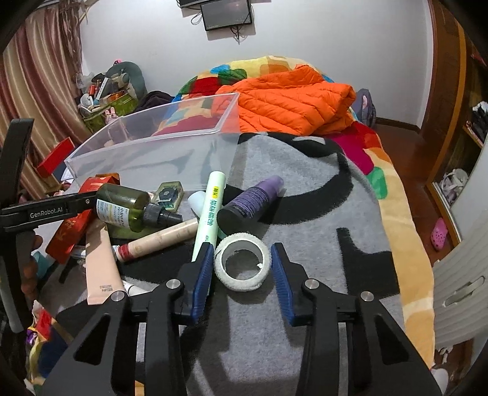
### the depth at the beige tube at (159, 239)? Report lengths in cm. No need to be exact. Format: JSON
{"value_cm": 15}

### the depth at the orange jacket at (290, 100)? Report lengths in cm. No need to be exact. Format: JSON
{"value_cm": 44}

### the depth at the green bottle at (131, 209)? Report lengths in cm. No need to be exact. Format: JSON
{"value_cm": 15}

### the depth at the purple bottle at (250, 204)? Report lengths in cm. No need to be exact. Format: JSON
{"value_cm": 14}

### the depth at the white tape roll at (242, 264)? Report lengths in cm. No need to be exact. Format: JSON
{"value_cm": 14}

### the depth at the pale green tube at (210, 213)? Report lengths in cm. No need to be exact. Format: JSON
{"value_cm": 15}

